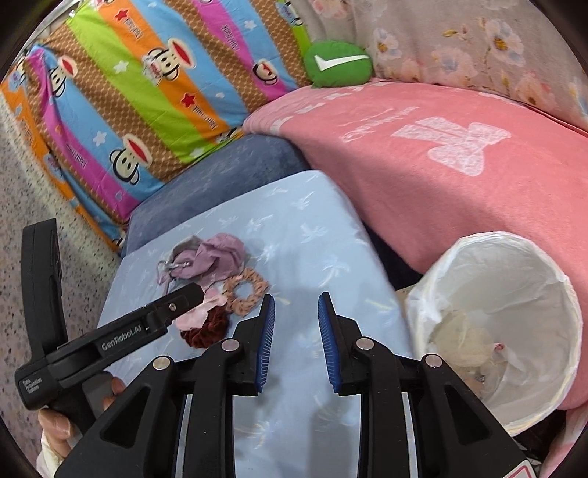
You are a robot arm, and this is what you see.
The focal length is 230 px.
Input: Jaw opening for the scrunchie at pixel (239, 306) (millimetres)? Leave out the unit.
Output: 70
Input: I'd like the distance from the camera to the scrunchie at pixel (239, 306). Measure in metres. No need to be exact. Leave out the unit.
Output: 0.29
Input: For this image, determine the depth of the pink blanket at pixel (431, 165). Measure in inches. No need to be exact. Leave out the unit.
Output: 12
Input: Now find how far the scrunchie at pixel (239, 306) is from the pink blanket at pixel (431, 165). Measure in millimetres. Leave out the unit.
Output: 368
